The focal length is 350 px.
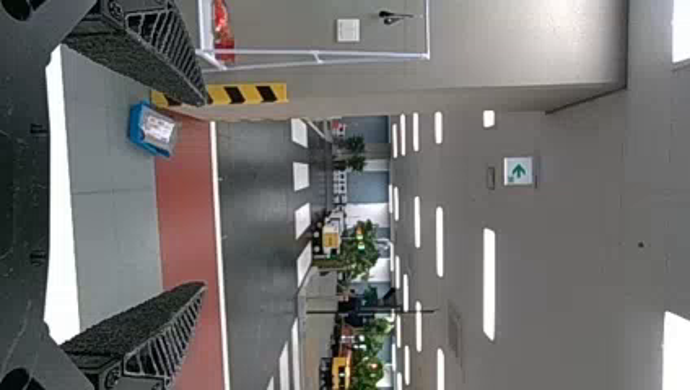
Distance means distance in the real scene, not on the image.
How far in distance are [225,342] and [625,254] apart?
3.01 m

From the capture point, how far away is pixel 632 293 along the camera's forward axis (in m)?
1.93

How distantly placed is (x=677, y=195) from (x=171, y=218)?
275.2 cm

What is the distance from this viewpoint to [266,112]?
245.8 cm

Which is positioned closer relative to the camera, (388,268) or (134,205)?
(134,205)

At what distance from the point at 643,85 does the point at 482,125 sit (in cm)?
237.9

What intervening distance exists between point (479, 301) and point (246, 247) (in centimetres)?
292.7

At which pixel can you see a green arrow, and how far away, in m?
(518, 171), 2.906 m

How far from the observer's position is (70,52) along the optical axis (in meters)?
1.47

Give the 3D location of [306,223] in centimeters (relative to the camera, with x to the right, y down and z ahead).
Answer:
(-88.8, 69.2, 816.7)

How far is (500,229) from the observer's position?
146.34 inches

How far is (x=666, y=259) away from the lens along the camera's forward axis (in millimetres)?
1713

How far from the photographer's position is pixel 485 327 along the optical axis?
4.12 metres

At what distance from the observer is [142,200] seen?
194.1 centimetres

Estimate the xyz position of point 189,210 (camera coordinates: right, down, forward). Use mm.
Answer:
(-1108, 121, 2503)

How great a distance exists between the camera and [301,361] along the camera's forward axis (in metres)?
6.61

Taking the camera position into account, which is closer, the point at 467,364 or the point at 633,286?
the point at 633,286

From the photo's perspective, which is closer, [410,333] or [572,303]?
[572,303]
